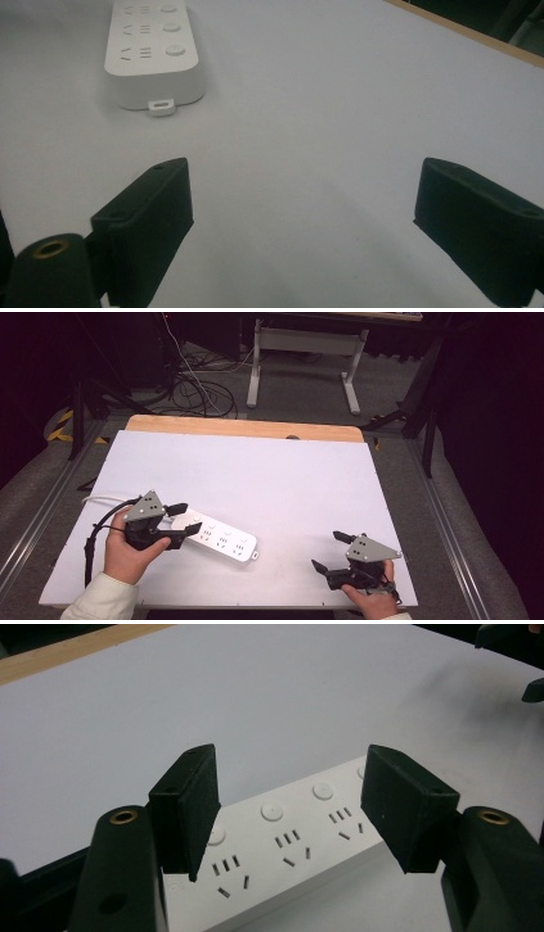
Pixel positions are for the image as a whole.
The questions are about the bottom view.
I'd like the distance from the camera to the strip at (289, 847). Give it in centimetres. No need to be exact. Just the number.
18
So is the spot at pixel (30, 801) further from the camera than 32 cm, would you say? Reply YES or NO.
NO
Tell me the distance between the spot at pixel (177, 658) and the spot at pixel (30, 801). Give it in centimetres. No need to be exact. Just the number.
24
